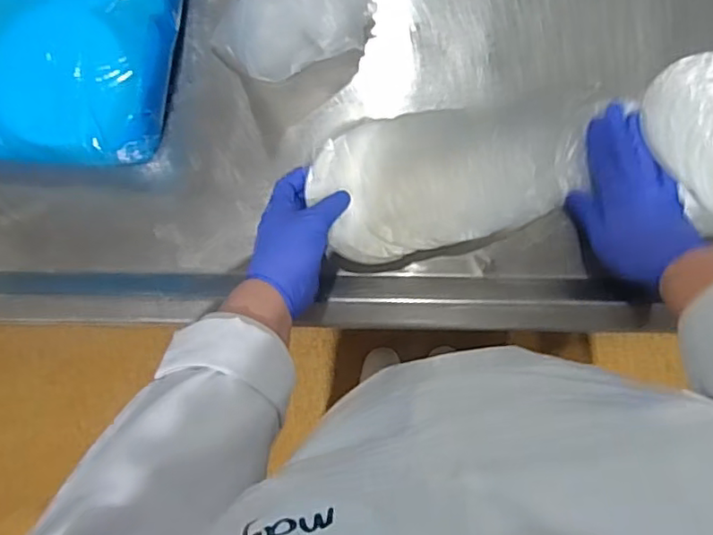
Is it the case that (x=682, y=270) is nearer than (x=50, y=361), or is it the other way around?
(x=682, y=270)

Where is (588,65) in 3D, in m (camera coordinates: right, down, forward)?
(0.222, -0.192, 0.593)

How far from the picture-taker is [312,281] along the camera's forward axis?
0.510 meters

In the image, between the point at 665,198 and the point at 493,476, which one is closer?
the point at 493,476

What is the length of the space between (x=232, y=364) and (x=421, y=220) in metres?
0.238

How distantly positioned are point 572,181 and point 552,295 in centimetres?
10.8

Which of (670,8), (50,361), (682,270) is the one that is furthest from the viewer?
(50,361)

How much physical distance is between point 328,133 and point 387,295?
16.3 cm

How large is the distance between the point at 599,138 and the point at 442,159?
147 mm

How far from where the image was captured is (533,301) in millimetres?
563

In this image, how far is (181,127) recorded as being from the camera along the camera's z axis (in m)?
0.605

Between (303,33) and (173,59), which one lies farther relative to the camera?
(173,59)

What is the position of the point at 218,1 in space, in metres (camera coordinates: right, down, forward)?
(-0.140, -0.267, 0.622)

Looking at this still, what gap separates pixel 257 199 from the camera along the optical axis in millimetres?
599

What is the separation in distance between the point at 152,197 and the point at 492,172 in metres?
0.330

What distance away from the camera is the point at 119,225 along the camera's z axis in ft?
1.970

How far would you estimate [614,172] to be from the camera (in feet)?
1.850

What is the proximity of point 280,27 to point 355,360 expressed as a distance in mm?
901

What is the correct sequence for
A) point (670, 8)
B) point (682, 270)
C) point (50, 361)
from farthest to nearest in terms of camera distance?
1. point (50, 361)
2. point (670, 8)
3. point (682, 270)

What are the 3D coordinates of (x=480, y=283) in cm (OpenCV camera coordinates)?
(11.7, 1.6, 57.7)

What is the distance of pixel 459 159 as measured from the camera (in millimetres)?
575

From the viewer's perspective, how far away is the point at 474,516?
16.5 centimetres

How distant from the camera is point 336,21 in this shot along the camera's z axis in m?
0.549
